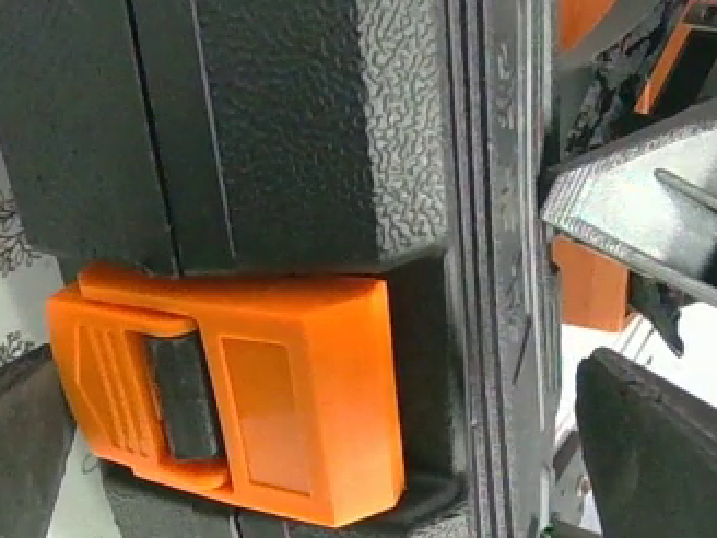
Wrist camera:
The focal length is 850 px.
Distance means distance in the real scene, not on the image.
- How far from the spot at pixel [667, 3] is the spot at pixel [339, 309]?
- 22.7 centimetres
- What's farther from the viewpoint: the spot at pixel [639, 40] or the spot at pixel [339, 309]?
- the spot at pixel [639, 40]
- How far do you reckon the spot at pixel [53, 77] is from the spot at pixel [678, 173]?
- 15.9 centimetres
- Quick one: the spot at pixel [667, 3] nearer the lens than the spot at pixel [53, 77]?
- no
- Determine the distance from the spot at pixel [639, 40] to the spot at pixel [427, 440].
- 20.5 centimetres
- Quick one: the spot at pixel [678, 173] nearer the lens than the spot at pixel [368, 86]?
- no
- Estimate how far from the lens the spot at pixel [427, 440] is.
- 12.9 centimetres
